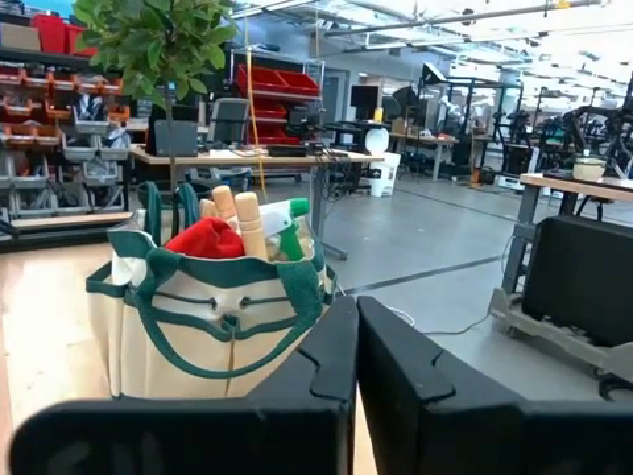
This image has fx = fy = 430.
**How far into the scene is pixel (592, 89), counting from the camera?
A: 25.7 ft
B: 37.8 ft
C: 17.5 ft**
C

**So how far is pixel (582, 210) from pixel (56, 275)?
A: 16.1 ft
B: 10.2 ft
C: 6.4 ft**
B

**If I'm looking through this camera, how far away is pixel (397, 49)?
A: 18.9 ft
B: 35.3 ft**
A

